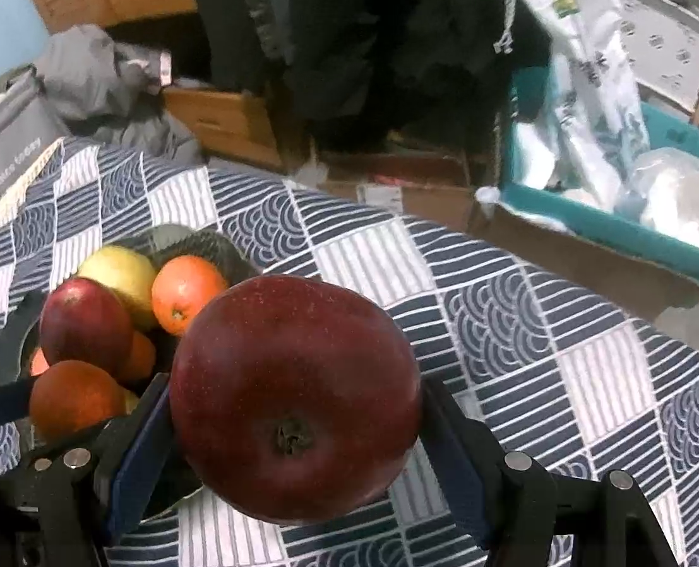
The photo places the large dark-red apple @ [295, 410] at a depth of 0.080 m.
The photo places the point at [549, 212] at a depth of 0.381 m.
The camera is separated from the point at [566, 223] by 0.380 m.
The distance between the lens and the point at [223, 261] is 0.283 m.
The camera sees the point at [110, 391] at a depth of 0.140 m.
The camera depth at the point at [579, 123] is 0.381 m.
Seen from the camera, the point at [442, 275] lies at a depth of 0.287 m.
